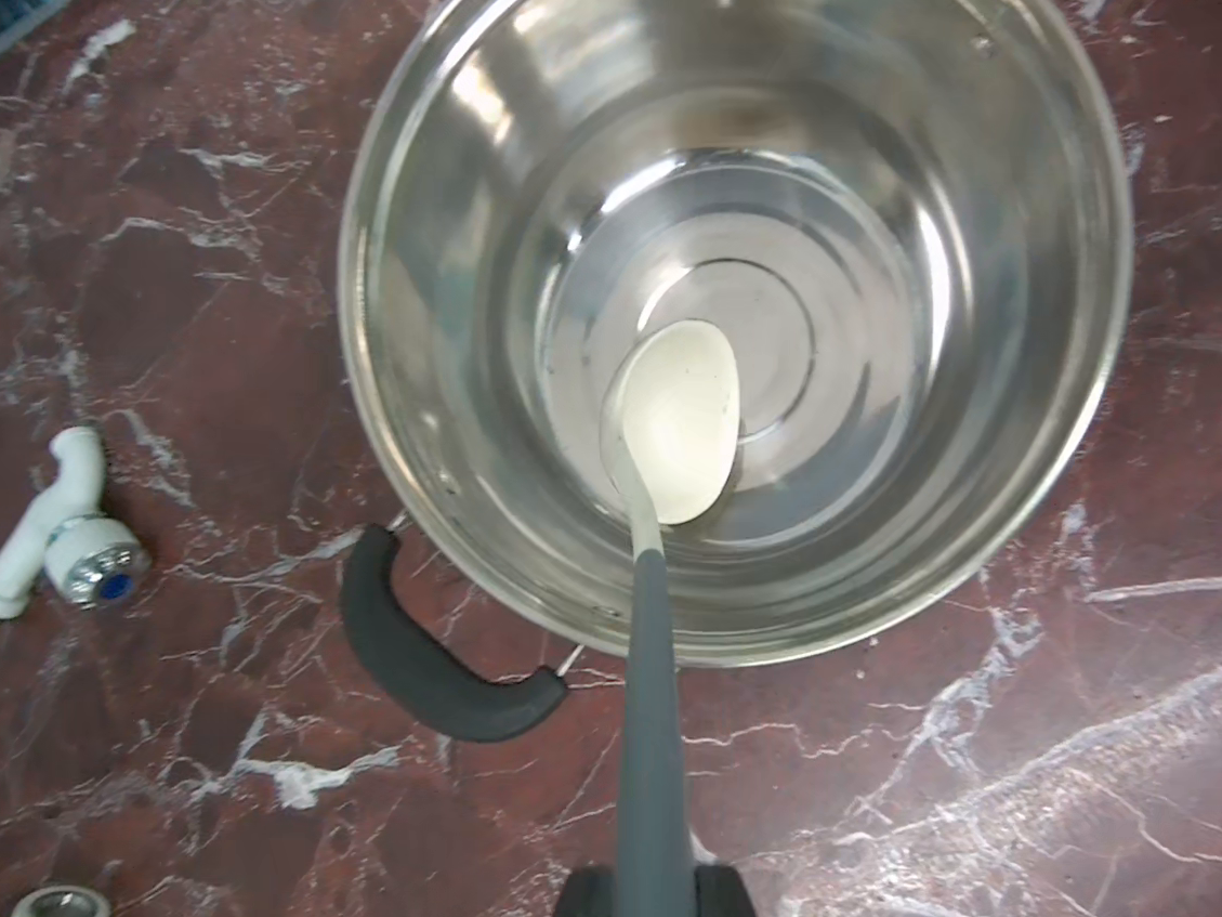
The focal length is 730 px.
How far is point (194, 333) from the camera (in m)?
0.401
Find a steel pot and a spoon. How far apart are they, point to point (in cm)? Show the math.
Steel pot: at (734, 261), depth ≈ 35.9 cm
Spoon: at (681, 419), depth ≈ 29.8 cm
Gap across the image ≈ 8.3 cm
Depth gap = 35.9 − 29.8 = 6.1 cm
Total distance = √(gap across the image² + depth gap²) = √(8.3² + 6.1²) = 10.3 cm
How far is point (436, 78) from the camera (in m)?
0.270
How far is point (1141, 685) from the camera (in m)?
0.314
